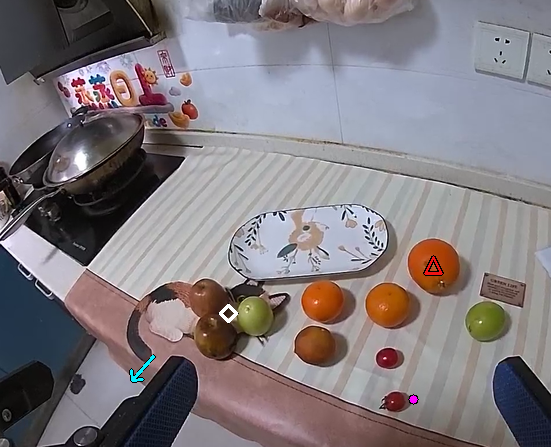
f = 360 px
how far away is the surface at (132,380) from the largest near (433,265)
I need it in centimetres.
142 cm

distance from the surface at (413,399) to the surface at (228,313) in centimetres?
32 cm

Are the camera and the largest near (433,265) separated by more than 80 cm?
no

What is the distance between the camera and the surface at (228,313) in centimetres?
57 cm

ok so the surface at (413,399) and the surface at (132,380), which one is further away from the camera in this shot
the surface at (132,380)

